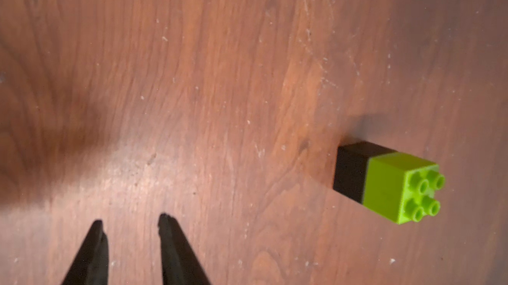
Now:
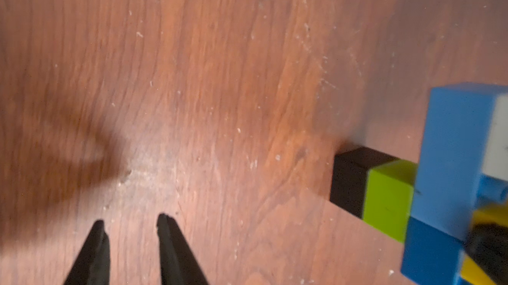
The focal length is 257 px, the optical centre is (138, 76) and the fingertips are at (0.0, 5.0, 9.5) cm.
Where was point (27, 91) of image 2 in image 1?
[75, 85]
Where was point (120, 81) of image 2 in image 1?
[148, 77]
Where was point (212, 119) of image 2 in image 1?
[225, 112]
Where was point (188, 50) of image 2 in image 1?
[205, 52]
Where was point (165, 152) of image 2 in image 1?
[185, 139]
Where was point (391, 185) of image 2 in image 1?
[390, 172]
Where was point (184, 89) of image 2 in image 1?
[201, 85]
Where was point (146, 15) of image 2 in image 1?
[171, 22]
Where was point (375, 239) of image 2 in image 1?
[376, 228]
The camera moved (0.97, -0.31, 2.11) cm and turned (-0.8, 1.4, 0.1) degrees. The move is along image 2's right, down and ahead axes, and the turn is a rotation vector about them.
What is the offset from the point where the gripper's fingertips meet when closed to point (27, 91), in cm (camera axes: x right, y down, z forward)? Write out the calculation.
In image 1: (75, 85)
Lens distortion: small
Without the rotation = (75, 85) rotated by (0.8, -1.4, -0.1) degrees = (68, 82)
Shift in x = 68 - 27 = 41 px
Pixels from centre = 68 - 138 = -70 px
Depth = (focal length × move right - pixels from centre × move ahead) / shift = (257 × 0.97 - (-70) × 2.11) / 41 = (249.29 - (-147.7)) / 41 = 396.99 / 41 = 9.7 cm
Right of the camera = (x - centre x) × depth / focal length = (27 - 138) × 9.7 / 257 = -4.2 cm
Down from the camera = (y - centre y) × depth / focal length = (91 - 76) × 9.7 / 257 = 0.6 cm
From the fingertips = (right, down, depth) - fingertips = (-4.2, 0.6, 9.7) - (0.0, 5.0, 9.5) = (-4.2, -4.4, 0.2) cm
Between the fingers? no
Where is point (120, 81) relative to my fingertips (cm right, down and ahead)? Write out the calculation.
In image 1: (148, 77)
Lens distortion: small
Without the rotation = (148, 77) rotated by (0.8, -1.4, -0.1) degrees = (142, 73)
Shift in x = 142 - 120 = 22 px
Pixels from centre = 142 - 138 = 4 px
Depth = (focal length × move right - pixels from centre × move ahead) / shift = (257 × 0.97 - 4 × 2.11) / 22 = (249.29 - 8.44) / 22 = 240.85 / 22 = 10.9 cm
Right of the camera = (x - centre x) × depth / focal length = (120 - 138) × 10.9 / 257 = -0.8 cm
Down from the camera = (y - centre y) × depth / focal length = (81 - 76) × 10.9 / 257 = 0.2 cm
From the fingertips = (right, down, depth) - fingertips = (-0.8, 0.2, 10.9) - (0.0, 5.0, 9.5) = (-0.8, -4.8, 1.4) cm
Between the fingers? no
